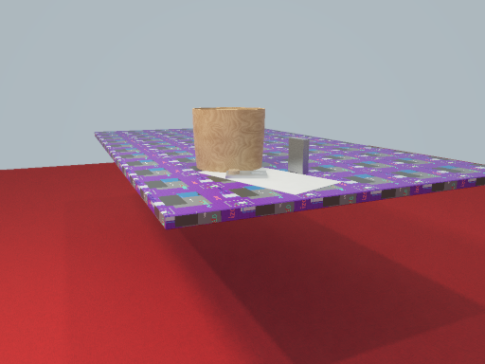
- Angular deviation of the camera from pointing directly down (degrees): 77
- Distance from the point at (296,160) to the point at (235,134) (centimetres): 20.3
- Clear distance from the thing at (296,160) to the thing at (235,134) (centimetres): 8.8
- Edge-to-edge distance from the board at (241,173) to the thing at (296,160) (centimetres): 8.2
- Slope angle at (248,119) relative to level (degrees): 89
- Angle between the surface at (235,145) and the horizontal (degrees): 87
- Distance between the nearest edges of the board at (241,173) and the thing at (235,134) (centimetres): 1.3
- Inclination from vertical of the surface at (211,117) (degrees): 1
